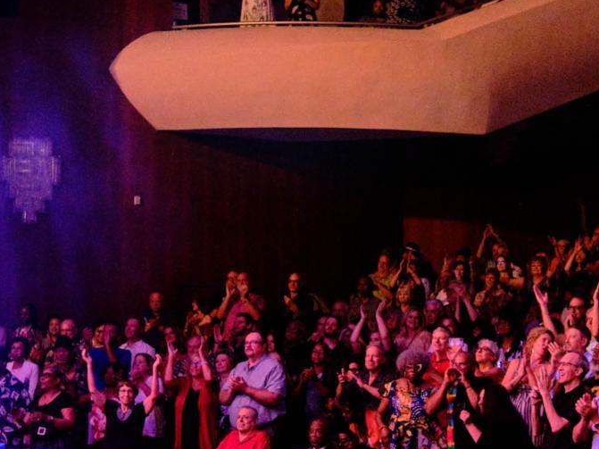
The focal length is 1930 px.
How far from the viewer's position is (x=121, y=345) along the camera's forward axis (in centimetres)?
1272

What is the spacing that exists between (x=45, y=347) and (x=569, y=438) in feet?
17.1

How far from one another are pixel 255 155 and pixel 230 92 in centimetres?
160

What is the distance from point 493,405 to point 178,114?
5.53 metres

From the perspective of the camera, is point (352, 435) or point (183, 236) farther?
point (183, 236)

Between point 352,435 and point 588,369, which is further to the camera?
point 352,435

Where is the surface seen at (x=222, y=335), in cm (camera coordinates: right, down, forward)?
(-47, 68, 1191)

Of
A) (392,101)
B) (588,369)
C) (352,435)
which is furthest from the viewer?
(392,101)

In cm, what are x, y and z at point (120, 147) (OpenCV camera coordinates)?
(-128, -55, 1408)

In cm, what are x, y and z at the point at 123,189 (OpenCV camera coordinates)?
(-127, -25, 1416)

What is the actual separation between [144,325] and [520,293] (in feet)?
9.06

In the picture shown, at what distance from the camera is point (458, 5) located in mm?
12985

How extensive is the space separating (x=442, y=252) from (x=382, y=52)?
323 cm

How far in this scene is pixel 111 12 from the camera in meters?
13.9

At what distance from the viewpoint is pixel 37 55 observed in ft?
45.2

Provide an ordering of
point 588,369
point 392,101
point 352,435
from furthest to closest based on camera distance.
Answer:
point 392,101, point 352,435, point 588,369

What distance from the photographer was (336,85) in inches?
506

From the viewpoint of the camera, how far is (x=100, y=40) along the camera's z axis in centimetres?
1391

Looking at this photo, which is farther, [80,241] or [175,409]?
[80,241]

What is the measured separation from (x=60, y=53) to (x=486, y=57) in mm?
3157

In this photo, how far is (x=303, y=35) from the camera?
12924 mm

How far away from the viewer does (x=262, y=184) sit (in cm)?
1478

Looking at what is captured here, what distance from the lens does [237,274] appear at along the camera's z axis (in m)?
13.0
